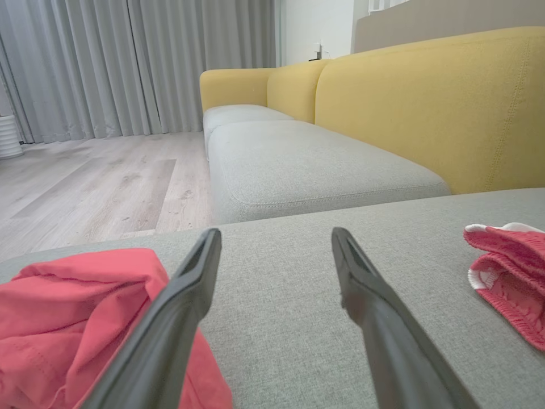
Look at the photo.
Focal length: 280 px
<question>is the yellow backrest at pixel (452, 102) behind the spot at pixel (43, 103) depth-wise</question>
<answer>No</answer>
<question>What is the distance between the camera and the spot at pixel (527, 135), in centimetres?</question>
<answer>~59.3 centimetres</answer>
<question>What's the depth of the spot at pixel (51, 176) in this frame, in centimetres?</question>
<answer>~189.4 centimetres</answer>
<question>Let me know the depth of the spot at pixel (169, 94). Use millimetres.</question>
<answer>~3245 millimetres</answer>
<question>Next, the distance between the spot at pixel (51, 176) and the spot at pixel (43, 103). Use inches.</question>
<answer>~66.1 inches</answer>
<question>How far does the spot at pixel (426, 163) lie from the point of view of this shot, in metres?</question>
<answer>~0.794 metres</answer>
